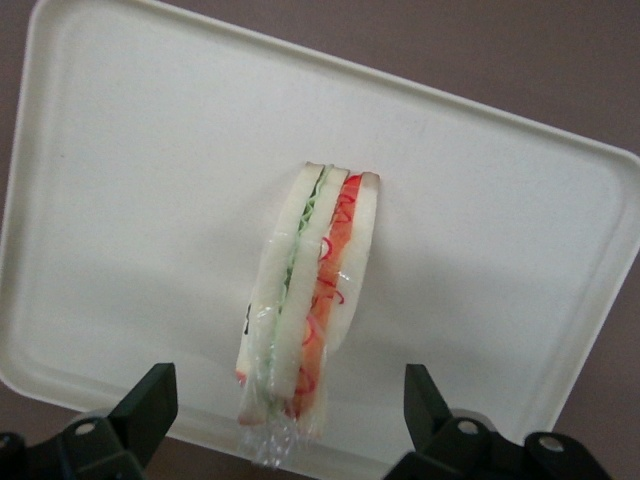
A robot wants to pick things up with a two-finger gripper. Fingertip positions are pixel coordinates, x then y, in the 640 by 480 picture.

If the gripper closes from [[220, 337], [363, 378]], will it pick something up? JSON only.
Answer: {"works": true}

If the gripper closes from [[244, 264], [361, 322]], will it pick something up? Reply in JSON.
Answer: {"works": true}

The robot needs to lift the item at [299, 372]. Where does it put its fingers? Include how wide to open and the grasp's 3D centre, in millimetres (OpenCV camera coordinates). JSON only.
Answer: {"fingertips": [[236, 274], [375, 312]], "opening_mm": 71, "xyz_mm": [-8, 24, 193]}

